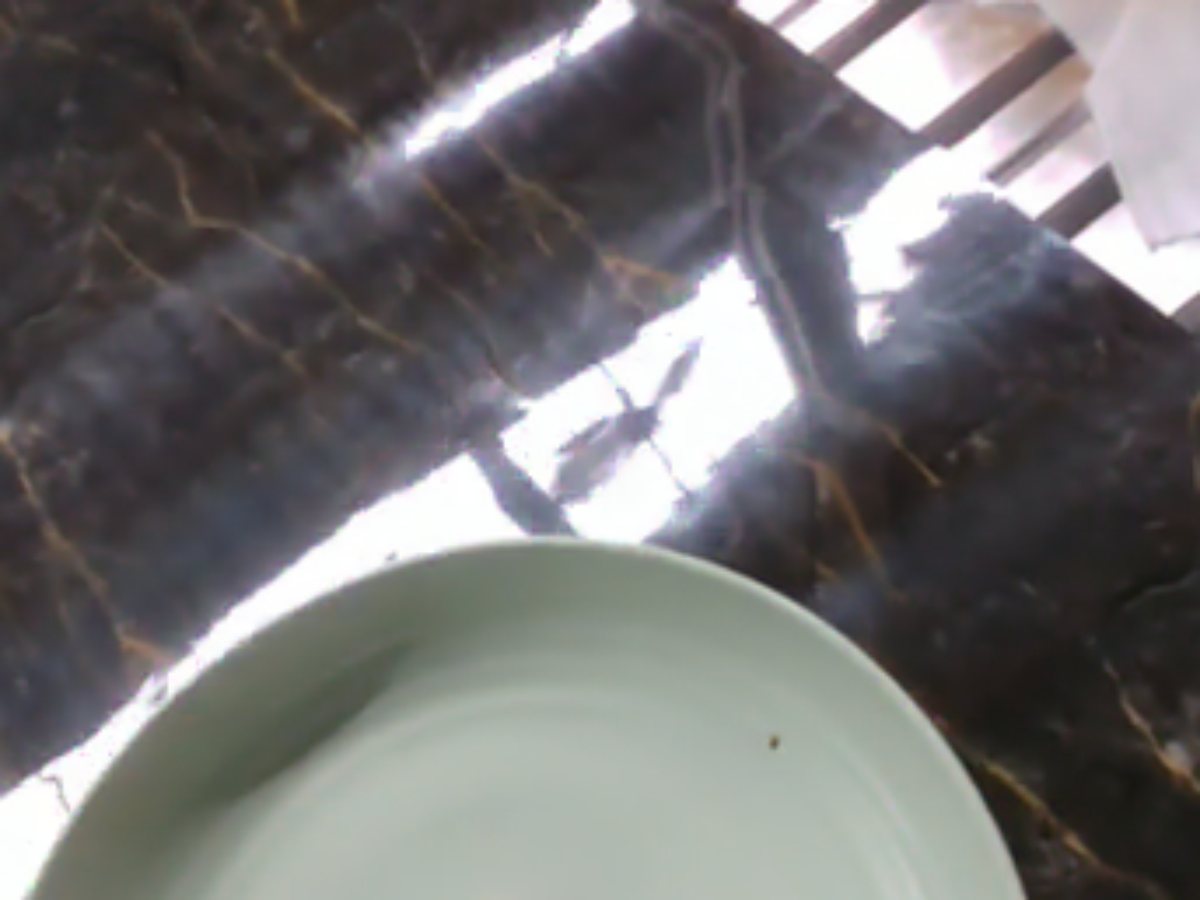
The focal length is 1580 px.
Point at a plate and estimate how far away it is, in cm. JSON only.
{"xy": [561, 737], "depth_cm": 32.4}
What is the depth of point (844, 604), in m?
0.328
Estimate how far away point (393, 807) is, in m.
0.327
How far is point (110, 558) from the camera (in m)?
0.384
